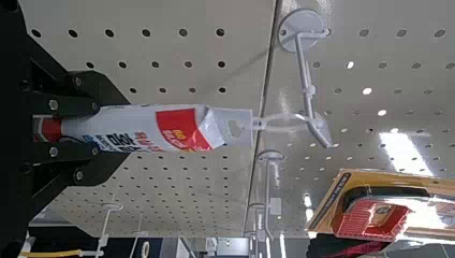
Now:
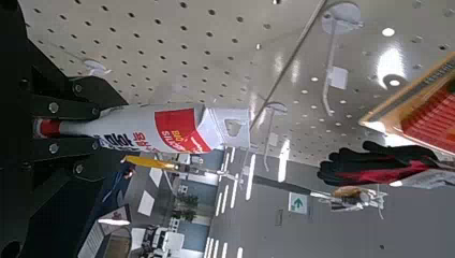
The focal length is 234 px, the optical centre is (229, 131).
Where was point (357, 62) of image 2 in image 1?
[299, 174]
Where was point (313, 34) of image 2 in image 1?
[259, 166]
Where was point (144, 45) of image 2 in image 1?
[144, 190]
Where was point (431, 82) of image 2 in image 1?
[330, 206]
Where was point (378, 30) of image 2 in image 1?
[300, 158]
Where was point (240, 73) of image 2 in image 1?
[220, 192]
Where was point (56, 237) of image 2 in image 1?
out of view
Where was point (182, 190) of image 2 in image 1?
out of view
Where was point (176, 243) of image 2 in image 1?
out of view
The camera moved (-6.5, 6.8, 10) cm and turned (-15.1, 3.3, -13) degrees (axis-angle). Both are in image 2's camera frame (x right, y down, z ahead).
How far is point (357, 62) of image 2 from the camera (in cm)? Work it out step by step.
Same point in image 1: (299, 174)
Lens distortion: small
Corrected for the turn = (299, 174) rotated by (15.1, -3.3, 13) degrees = (279, 125)
Disparity in x = 279 - 357 = -78 px
Pixels from centre = 279 - 229 = 50 px
Depth = (focal length * move right - pixels from centre * move ahead) / disparity = (234 * (-6.5) - 50 * 10) / (-78) = (-1521 - 500) / (-78) = -2021 / (-78) = 25.9 cm
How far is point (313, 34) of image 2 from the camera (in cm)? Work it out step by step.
Same point in image 1: (259, 166)
Lens distortion: small
Corrected for the turn = (259, 166) rotated by (15.1, -3.3, 13) degrees = (244, 109)
Disparity in y = 109 - 34 = 75 px
Pixels from centre = 109 - 131 = -22 px
Depth = (focal length * move down - pixels from centre * move ahead) / disparity = (234 * 6.8 - (-22) * 10) / 75 = (1591.2 - (-220)) / 75 = 1811.2 / 75 = 24.1 cm
